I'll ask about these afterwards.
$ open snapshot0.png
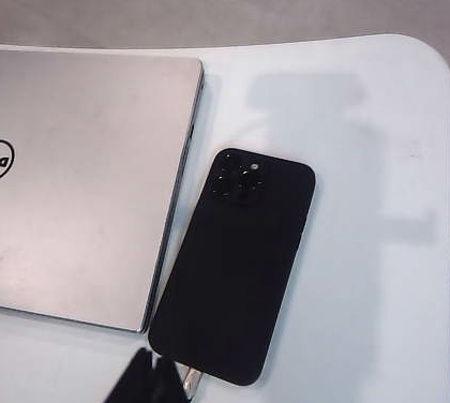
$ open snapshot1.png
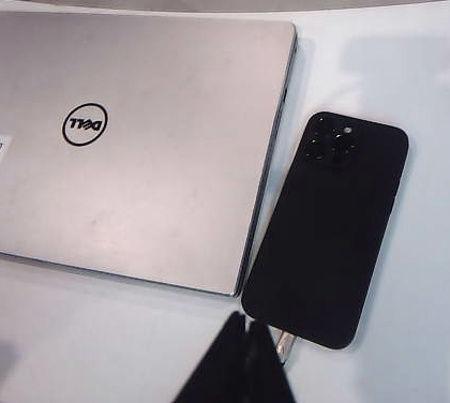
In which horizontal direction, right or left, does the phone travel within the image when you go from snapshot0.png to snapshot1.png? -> right
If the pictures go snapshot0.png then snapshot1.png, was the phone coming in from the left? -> yes
